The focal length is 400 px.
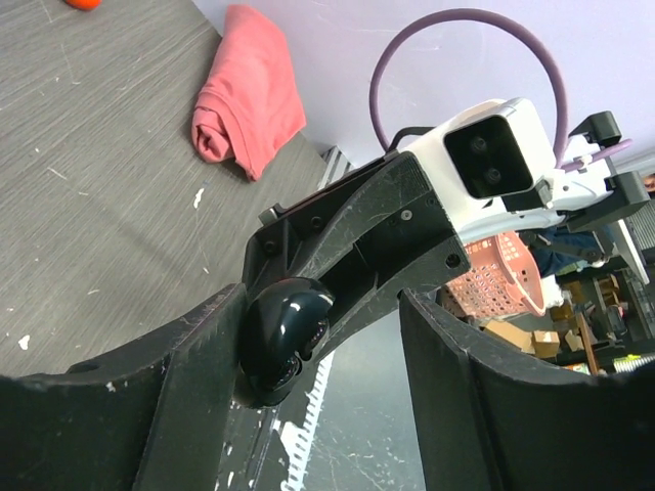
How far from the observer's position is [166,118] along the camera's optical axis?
0.482 meters

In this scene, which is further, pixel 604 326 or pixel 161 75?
pixel 604 326

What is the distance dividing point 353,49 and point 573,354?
9.859ft

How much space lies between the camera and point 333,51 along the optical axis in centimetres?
64.8

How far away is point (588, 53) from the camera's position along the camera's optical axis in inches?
22.90

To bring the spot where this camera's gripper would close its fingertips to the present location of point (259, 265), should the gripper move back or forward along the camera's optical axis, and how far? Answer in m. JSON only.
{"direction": "forward", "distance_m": 0.061}

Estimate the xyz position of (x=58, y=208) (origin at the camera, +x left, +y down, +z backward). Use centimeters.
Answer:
(24.0, -3.5, -35.4)

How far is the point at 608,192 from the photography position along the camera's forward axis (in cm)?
36.3

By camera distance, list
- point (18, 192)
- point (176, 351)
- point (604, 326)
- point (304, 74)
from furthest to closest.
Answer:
point (604, 326) > point (304, 74) > point (18, 192) > point (176, 351)

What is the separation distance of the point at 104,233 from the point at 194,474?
347mm

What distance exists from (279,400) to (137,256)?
308mm

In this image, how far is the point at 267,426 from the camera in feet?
1.469

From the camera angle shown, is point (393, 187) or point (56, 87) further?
point (56, 87)

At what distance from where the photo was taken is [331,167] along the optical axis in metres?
0.751

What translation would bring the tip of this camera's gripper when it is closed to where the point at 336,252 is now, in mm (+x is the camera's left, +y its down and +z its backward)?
(-6, -15, -37)

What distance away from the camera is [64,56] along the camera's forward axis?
0.406 metres

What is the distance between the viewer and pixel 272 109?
0.592 metres

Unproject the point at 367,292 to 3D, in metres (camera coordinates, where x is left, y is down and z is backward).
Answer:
(-0.020, 0.022, -0.196)

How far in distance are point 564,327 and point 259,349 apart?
374.5 centimetres

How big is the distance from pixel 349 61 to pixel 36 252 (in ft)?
1.723

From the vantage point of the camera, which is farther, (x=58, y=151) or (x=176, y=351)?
(x=58, y=151)

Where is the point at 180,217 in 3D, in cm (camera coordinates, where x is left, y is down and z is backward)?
(16.6, -3.4, -45.2)

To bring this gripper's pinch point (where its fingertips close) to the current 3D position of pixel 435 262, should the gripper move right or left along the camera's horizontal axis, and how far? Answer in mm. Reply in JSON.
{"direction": "right", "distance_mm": 58}

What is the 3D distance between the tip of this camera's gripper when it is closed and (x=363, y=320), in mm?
49

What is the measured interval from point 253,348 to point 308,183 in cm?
56.1

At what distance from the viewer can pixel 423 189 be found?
0.200m

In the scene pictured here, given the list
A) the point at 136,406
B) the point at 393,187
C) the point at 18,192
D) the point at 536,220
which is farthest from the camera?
the point at 536,220
